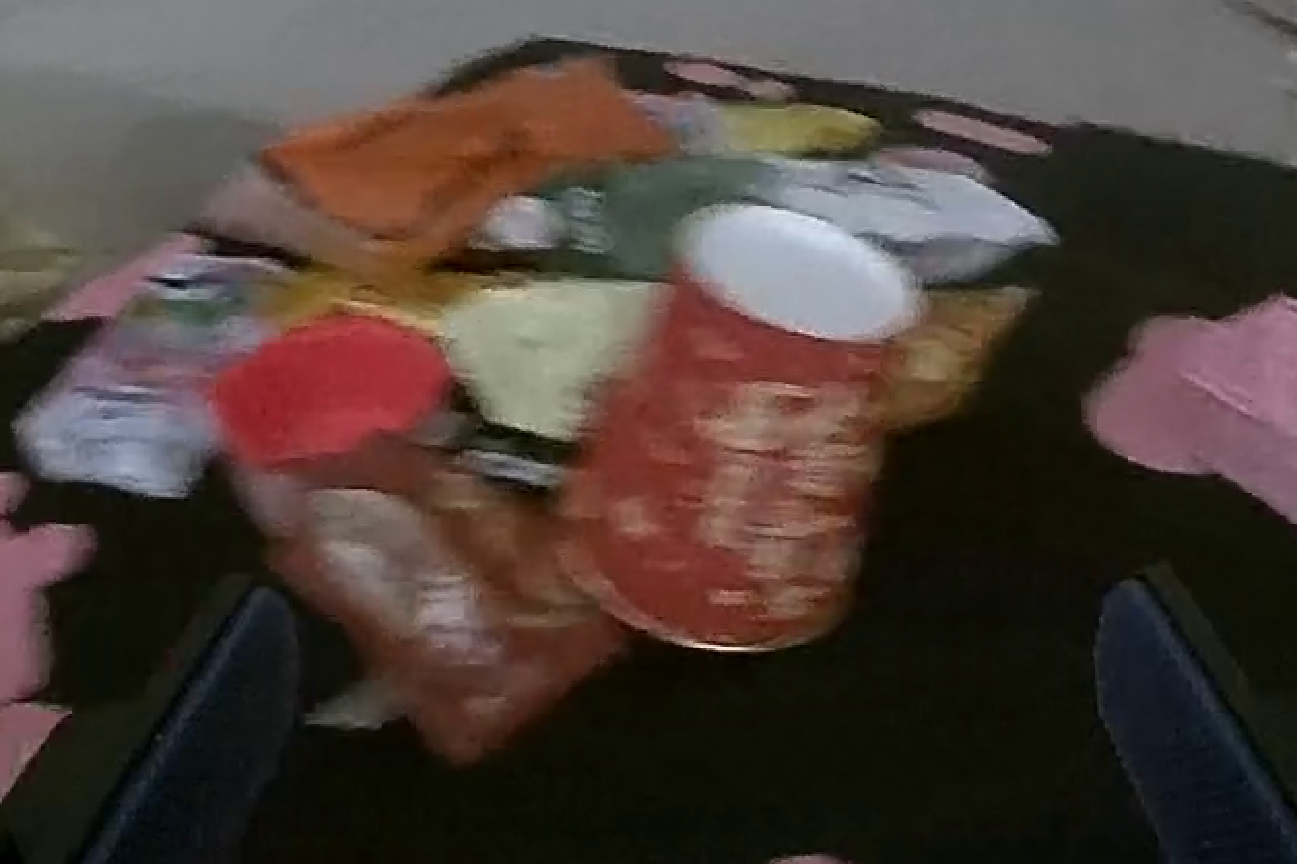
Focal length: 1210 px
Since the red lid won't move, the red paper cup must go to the left in the image to meet it.
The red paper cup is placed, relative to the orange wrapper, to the right in this shot.
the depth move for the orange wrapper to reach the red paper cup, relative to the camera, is closer
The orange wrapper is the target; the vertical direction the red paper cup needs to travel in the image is up.
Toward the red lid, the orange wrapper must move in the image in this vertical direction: down.
